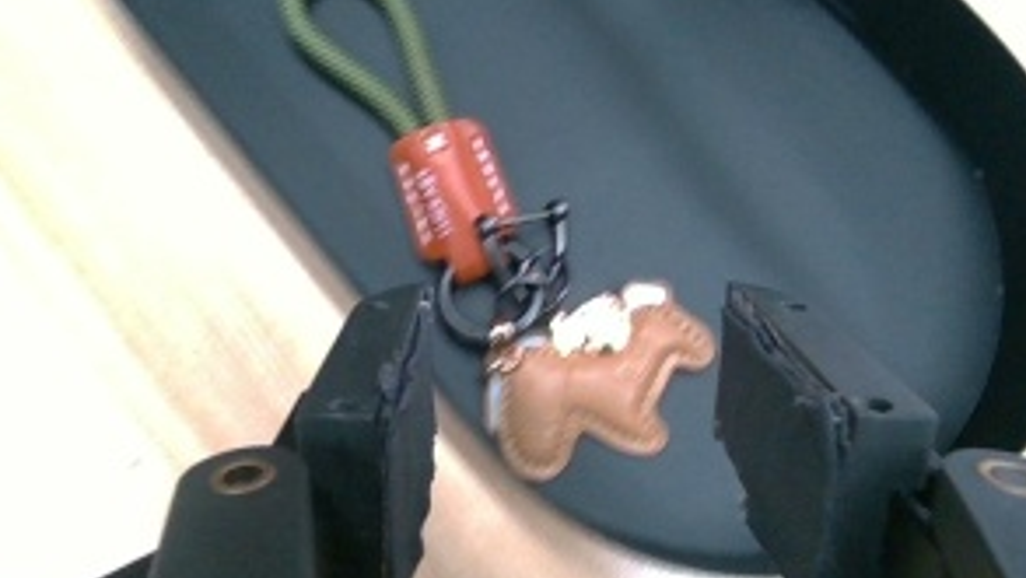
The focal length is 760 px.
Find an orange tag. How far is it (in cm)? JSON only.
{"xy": [446, 162], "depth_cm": 19.5}
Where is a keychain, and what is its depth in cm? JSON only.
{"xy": [579, 366], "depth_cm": 18.3}
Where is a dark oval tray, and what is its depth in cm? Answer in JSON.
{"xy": [744, 85], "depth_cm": 20.7}
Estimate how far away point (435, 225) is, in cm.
19.4
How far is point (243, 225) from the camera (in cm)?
20.0
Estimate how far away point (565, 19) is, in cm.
21.2
